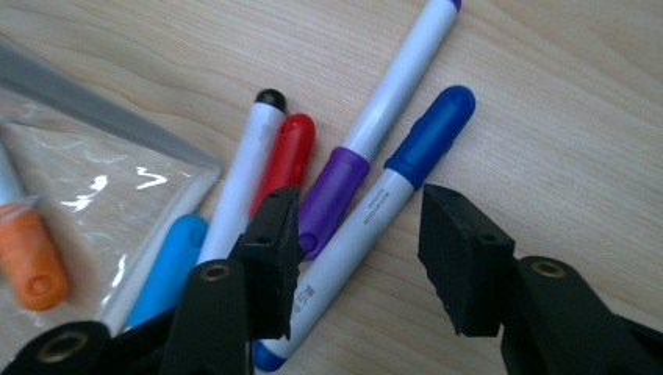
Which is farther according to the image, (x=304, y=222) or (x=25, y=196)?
(x=25, y=196)

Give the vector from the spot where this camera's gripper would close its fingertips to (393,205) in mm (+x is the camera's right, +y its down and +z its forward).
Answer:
(15, 1, 20)

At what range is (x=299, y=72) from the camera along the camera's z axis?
162mm

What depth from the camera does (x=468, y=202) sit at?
0.286 ft

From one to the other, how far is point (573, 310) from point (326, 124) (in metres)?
0.119

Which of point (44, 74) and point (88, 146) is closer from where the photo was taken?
point (44, 74)

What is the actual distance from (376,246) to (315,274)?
29 millimetres

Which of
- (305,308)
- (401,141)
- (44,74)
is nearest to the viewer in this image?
(44,74)

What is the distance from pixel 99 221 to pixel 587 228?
21.0 centimetres

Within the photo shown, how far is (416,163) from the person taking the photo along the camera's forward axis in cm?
13.4

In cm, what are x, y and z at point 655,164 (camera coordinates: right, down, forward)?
(13.2, -0.9, 13.7)

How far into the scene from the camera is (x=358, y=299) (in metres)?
0.138

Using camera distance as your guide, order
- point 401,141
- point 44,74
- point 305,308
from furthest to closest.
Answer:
point 401,141
point 305,308
point 44,74

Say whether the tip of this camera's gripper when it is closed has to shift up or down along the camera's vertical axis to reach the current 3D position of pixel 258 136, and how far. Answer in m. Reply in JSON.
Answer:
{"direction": "up", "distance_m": 0.028}

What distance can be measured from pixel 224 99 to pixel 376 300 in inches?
4.54

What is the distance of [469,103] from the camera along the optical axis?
5.44 inches

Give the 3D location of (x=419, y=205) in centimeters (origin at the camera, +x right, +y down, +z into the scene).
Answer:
(3.7, 0.8, 14.4)

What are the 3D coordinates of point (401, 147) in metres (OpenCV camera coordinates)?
(0.028, -0.016, 0.138)

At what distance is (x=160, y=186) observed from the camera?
0.157 m

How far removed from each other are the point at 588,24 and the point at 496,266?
0.485 ft

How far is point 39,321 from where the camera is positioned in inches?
5.84

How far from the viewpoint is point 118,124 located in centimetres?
10.5

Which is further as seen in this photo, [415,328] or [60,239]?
[60,239]

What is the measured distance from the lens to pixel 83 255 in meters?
0.153

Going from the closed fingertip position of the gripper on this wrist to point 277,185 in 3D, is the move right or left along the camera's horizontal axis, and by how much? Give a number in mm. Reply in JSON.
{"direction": "left", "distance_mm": 30}

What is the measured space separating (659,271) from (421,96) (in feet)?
0.374

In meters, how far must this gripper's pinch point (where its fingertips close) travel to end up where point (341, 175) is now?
0.025
